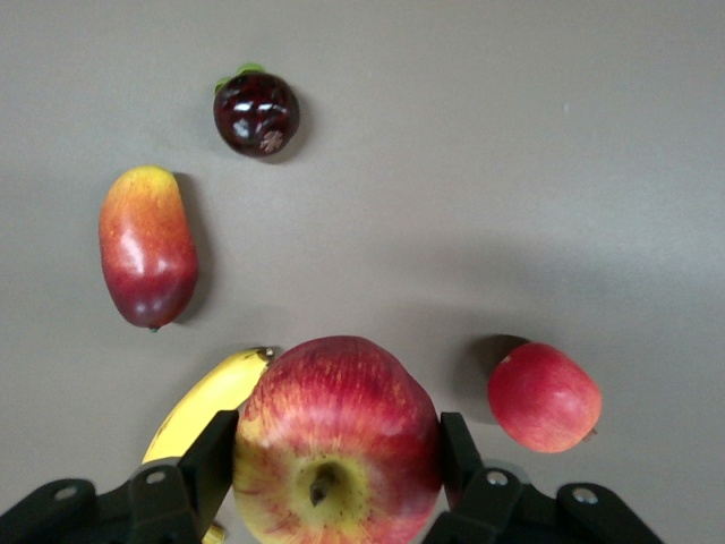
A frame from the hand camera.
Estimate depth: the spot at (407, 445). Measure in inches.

5.1 in

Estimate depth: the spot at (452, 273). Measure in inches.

14.2 in

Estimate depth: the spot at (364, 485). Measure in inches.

5.1 in

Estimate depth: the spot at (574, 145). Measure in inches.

13.6 in

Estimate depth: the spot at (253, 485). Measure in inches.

5.1 in

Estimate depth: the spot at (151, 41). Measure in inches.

13.4 in

